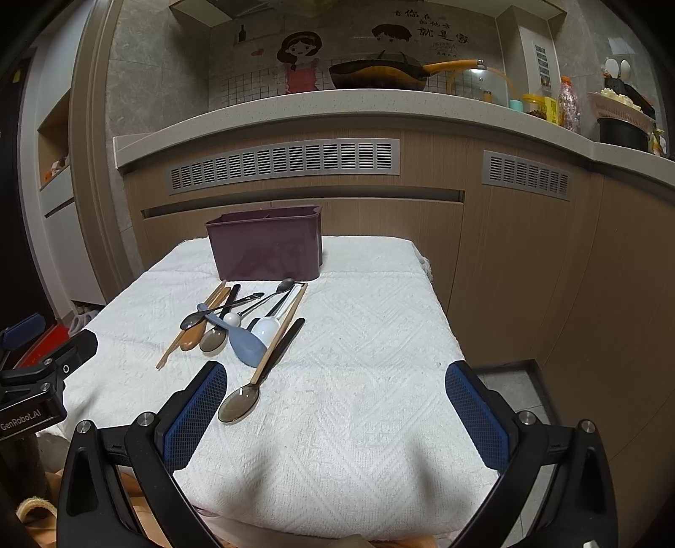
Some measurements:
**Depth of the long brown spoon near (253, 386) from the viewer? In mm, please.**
226

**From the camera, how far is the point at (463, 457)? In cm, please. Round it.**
16

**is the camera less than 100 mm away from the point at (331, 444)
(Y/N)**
N.

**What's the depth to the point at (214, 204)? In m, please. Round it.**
0.60

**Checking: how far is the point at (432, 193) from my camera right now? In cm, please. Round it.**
53

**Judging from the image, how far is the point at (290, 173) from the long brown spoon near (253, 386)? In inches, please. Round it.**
18

